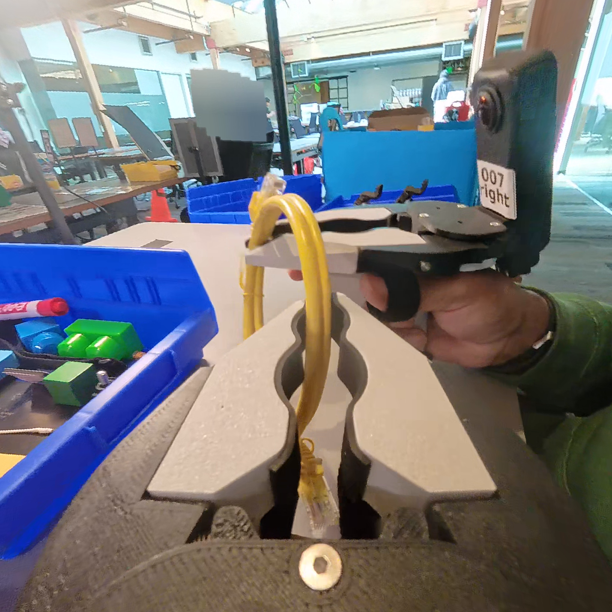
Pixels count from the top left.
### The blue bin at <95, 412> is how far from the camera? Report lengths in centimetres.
I'd estimate 20.4 cm.

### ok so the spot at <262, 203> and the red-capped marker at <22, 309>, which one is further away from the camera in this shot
Farther: the red-capped marker at <22, 309>

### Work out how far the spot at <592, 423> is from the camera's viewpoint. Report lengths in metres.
About 0.212 m from the camera.

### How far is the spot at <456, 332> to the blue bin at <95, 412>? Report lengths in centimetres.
Estimated: 23.5 cm.

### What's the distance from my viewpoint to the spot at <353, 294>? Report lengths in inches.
It's about 8.3 in away.

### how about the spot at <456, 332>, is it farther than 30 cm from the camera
No.

